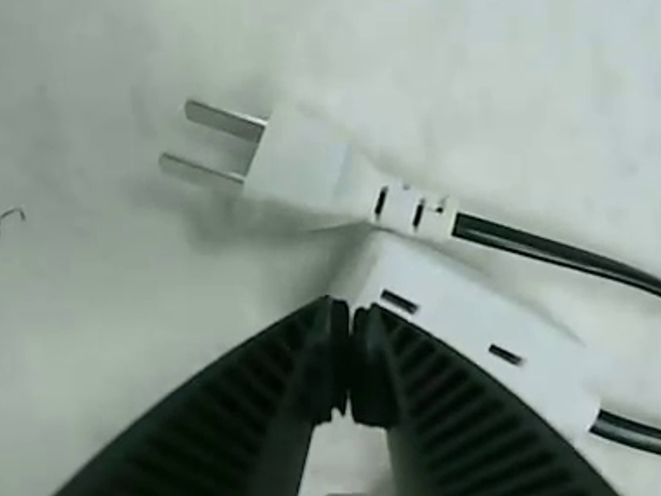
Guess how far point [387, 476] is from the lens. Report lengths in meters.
0.164 meters, roughly.
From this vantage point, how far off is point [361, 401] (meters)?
Estimated at 0.126 meters.
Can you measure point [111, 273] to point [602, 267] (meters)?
approx 0.099 meters
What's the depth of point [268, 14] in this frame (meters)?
Looks like 0.154 meters.
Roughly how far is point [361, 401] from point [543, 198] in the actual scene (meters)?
Best guess: 0.060 meters.
